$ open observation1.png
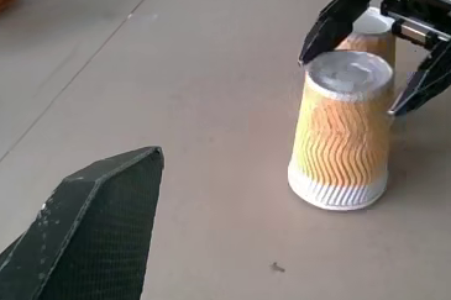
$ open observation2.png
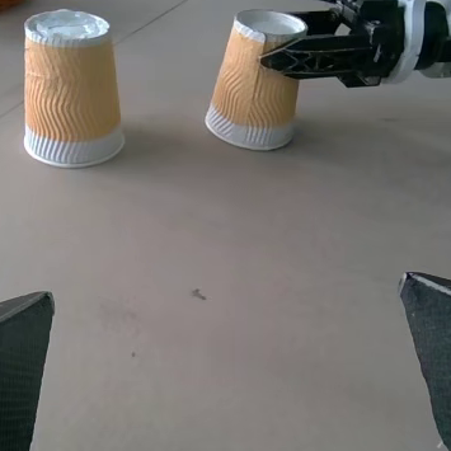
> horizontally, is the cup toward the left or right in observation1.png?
Right.
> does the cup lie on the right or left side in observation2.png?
Left.
